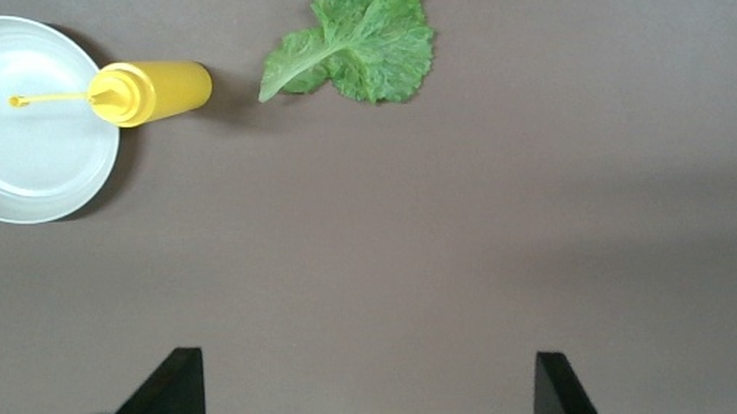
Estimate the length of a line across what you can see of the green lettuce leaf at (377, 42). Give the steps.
Physical size ~ 13.9 cm
Edge pixels: (283, 41), (432, 43)
Size in pixels = sqrt((432 - 283)**2 + (43 - 41)**2) = 149 px
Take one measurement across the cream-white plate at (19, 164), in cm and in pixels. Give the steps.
Physical size ~ 19.4 cm
Edge pixels: (29, 21), (29, 223)
Size in pixels = 223 - 21 = 202 px
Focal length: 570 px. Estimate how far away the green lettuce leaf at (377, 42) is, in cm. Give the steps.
Depth = focal length * physical size / size in pixels = 570 * 13.9 / 149 = 53.2 cm
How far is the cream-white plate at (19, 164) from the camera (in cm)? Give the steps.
Depth = focal length * physical size / size in pixels = 570 * 19.4 / 202 = 54.7 cm
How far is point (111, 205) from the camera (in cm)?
57.1
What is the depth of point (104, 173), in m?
0.542
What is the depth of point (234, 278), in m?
0.584
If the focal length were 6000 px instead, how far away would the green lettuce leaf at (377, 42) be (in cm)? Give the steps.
Depth = focal length * physical size / size in pixels = 6000 * 13.9 / 149 = 559.7 cm
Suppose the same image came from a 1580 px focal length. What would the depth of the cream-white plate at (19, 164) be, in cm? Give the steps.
Depth = focal length * physical size / size in pixels = 1580 * 19.4 / 202 = 151.7 cm
